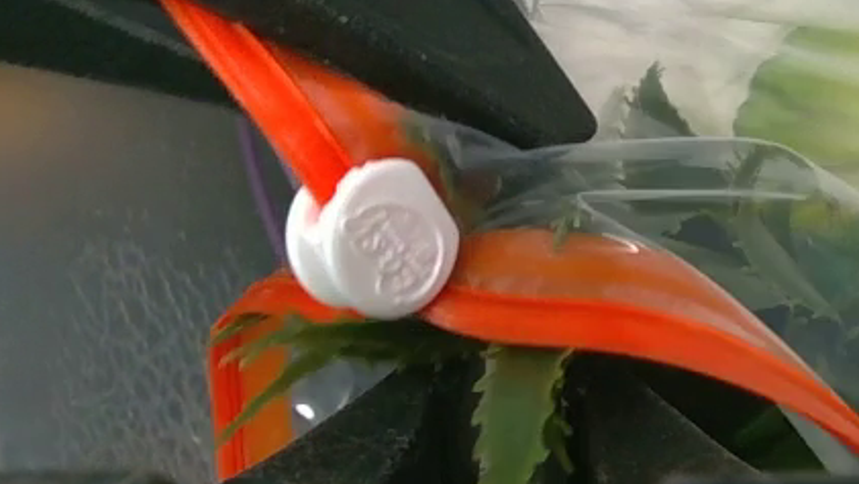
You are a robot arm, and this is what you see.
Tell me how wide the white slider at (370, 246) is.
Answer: 1.7 cm
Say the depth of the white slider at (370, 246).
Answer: 8.8 cm
